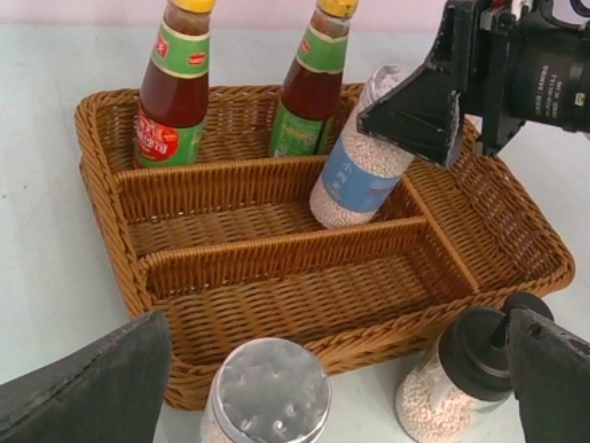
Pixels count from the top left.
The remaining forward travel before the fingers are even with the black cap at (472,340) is 11.9 centimeters.
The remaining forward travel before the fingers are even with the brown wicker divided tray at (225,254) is 19.5 centimeters.
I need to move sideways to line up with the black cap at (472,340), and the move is 8.8 centimeters right.
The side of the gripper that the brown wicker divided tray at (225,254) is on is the left.
